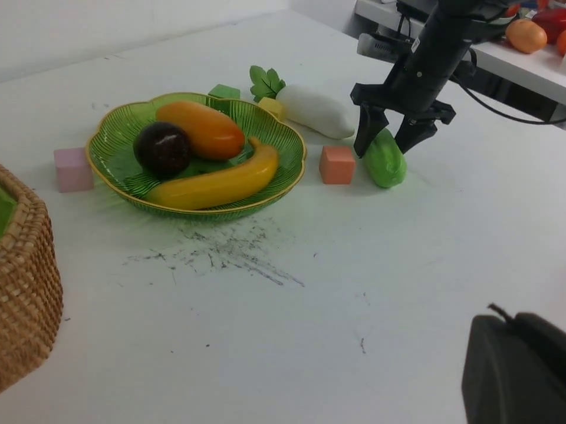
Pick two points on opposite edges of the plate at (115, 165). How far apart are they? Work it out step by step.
True size ≈ 23.3 cm
Edges: (88, 142), (303, 170)
Size in pixels = √((303 − 88)² + (170 − 142)²) = 217 px
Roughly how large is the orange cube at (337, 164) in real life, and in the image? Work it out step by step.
True size ≈ 4.5 cm
Edges: (337, 146), (337, 184)
Size in pixels = 184 − 146 = 38 px
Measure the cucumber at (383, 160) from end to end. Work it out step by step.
True size ≈ 5.9 cm
Edges: (373, 141), (396, 184)
Size in pixels = √((396 − 373)² + (184 − 141)²) = 49 px
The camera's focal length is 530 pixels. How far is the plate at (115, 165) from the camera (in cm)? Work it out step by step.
Depth = focal length × true size ÷ size in pixels = 530 × 23.3 ÷ 217 = 56.9 cm
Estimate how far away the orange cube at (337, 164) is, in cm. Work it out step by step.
Depth = focal length × true size ÷ size in pixels = 530 × 4.5 ÷ 38 = 62.8 cm
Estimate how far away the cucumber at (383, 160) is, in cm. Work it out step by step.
Depth = focal length × true size ÷ size in pixels = 530 × 5.9 ÷ 49 = 63.8 cm
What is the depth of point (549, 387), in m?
0.09
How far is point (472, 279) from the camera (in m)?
0.54
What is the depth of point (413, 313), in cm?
49.3
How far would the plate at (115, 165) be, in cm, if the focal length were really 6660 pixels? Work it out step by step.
Depth = focal length × true size ÷ size in pixels = 6660 × 23.3 ÷ 217 = 715.1 cm
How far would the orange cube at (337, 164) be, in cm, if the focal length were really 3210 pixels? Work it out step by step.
Depth = focal length × true size ÷ size in pixels = 3210 × 4.5 ÷ 38 = 380.1 cm
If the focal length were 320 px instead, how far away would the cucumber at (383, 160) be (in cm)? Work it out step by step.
Depth = focal length × true size ÷ size in pixels = 320 × 5.9 ÷ 49 = 38.5 cm
